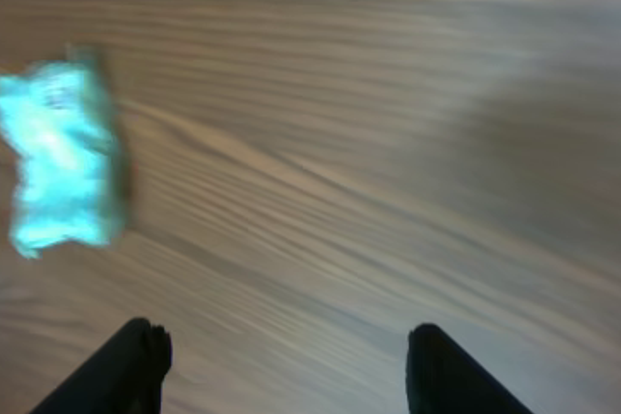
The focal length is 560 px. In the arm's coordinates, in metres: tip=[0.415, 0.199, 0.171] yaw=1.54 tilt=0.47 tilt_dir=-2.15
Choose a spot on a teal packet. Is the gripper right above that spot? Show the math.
Teal packet: pixel (50, 105)
Where the gripper would land: (455, 156)
Gap right in the picture ≈ -0.227 m
Gap up in the picture ≈ 0.015 m
Picture right, in the arm's axes = (cos(yaw), sin(yaw)) = (cos(1.54), sin(1.54)) = (0.031, 1.000)
Picture up, in the arm's axes = (-sin(yaw), cos(yaw)) = (-1.000, 0.031)
Move = gap right × picture right + gap up × picture up = -0.227 × (0.031, 1.000) + 0.015 × (-1.000, 0.031) = (-0.022, -0.227) m
Goal = tip + move = (0.415, 0.199) + (-0.022, -0.227) = (0.393, -0.028) m
Length of the move = √((-0.022)² + (-0.227)²) = 0.228 m
Lined up (within 0.02 m)? 0.228 ≥ 0.02, so no
